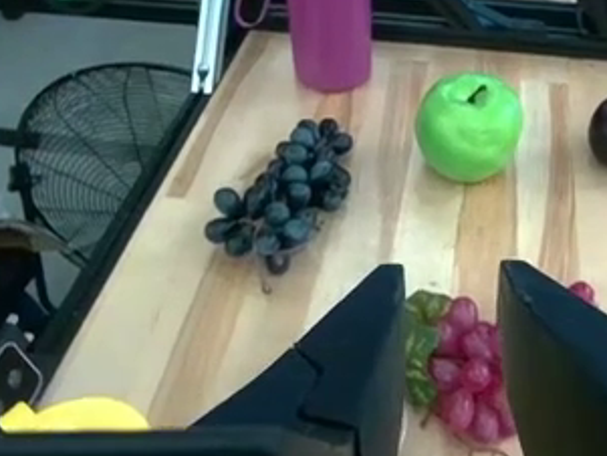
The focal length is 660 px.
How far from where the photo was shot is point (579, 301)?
8.5 cm

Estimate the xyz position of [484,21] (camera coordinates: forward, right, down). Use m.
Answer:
(0.606, 0.175, -0.199)

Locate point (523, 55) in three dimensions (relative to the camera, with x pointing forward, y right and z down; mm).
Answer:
(609, 214, -168)

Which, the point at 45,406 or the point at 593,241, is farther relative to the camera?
the point at 593,241

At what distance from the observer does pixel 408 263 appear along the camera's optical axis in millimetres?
453

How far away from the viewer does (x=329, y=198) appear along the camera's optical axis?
0.470 m

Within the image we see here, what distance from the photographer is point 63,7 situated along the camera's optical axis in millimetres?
724

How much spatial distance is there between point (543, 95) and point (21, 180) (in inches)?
41.33

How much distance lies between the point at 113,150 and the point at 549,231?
913 mm

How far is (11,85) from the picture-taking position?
2.099 metres

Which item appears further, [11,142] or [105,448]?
[11,142]

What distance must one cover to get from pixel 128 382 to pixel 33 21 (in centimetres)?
225.1

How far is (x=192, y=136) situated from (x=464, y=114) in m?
0.232

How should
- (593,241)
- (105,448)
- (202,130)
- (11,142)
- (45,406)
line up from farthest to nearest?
(11,142) → (202,130) → (593,241) → (45,406) → (105,448)

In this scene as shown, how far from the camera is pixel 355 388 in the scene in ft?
0.217

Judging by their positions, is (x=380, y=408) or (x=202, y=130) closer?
(x=380, y=408)

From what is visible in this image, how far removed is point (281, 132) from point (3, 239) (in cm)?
45.0

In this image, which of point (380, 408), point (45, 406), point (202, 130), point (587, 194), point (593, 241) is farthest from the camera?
point (202, 130)

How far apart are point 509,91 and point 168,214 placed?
268mm

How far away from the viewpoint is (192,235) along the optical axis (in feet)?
1.608

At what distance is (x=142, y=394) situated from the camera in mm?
408

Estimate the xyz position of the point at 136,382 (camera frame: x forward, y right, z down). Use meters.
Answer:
(0.415, -0.097, 0.091)

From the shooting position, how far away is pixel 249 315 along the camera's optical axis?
0.437 metres
